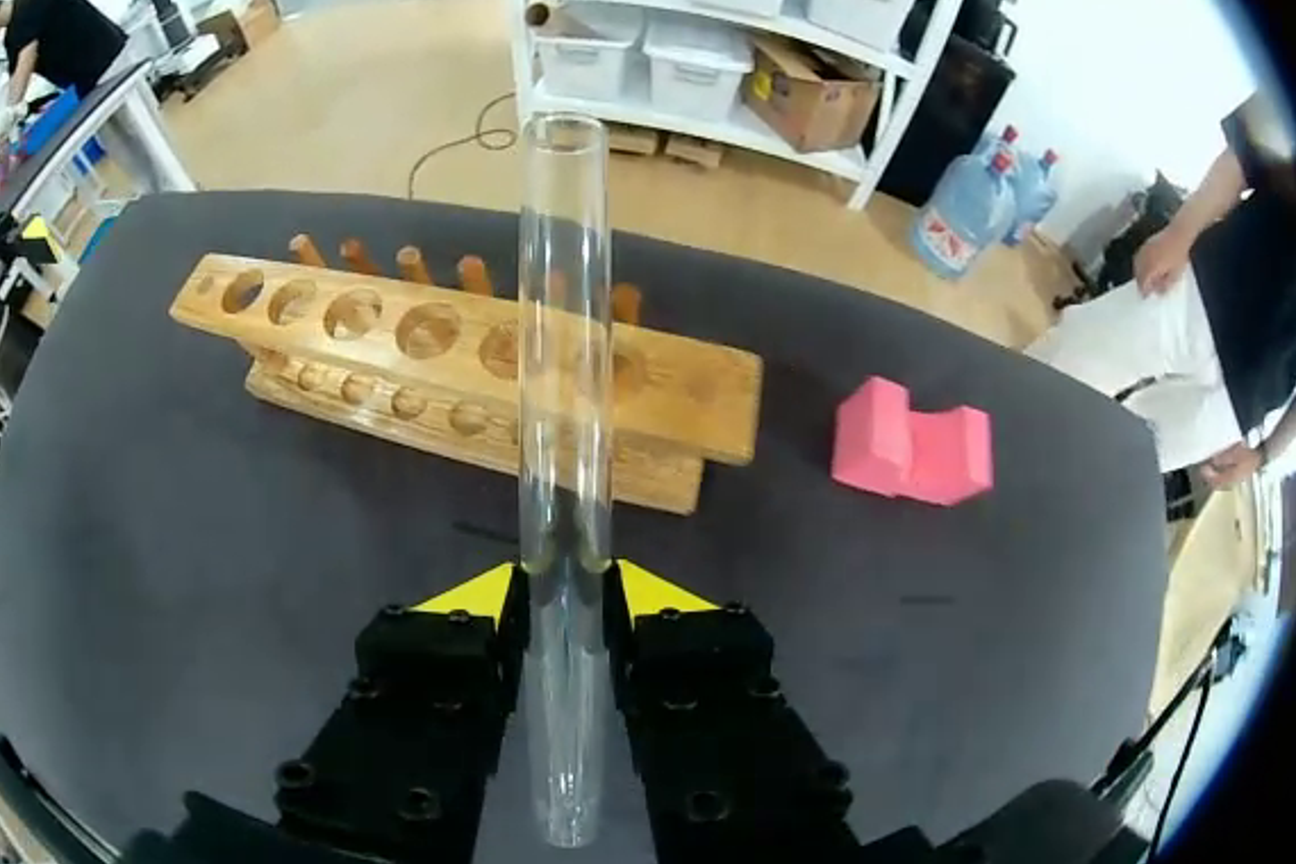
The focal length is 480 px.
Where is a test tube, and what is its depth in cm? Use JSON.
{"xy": [560, 389], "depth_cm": 10.7}
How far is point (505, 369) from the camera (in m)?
0.144
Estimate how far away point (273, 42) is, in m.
2.202
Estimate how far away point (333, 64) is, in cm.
188.4
